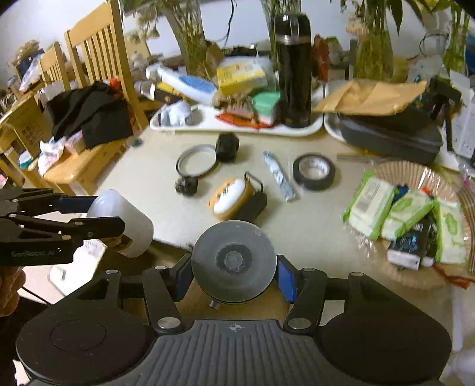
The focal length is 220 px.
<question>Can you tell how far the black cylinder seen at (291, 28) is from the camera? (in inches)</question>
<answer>10.1</answer>
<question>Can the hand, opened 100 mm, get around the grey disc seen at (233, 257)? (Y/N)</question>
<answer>Y</answer>
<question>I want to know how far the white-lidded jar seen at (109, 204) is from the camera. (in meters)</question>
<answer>0.189</answer>
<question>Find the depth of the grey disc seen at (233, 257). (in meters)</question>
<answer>0.133</answer>
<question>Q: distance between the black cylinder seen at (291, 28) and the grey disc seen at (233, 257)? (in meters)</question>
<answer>0.341</answer>
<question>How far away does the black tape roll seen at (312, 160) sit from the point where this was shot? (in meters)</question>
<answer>0.359</answer>
